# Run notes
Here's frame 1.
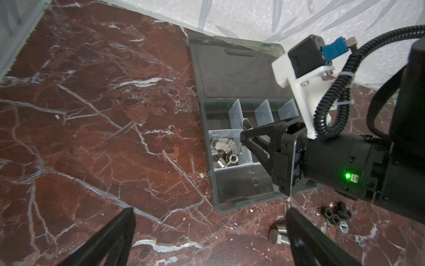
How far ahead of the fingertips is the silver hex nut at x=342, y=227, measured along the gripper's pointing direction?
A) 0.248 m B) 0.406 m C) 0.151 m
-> C)
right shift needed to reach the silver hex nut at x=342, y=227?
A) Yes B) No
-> A)
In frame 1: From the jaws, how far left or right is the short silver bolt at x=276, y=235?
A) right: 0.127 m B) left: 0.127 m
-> A)
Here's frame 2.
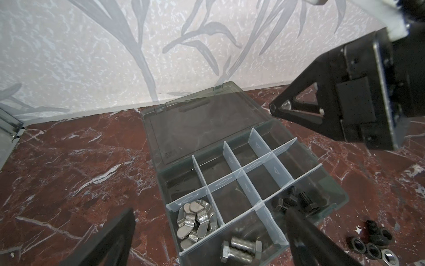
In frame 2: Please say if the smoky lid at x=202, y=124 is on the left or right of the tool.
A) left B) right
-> A)
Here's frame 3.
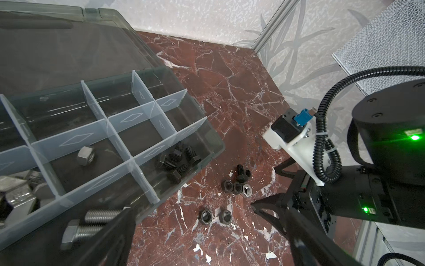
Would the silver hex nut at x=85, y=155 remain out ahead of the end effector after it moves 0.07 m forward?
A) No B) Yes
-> B)
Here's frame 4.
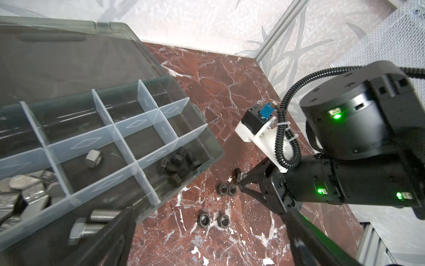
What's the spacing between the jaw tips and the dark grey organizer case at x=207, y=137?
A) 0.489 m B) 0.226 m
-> B)
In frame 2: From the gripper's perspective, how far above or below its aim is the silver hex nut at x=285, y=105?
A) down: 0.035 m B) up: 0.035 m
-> B)
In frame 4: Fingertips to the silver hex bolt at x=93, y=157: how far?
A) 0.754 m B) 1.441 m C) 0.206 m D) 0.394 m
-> C)
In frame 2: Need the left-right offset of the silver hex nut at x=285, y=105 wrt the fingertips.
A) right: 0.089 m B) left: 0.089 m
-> A)
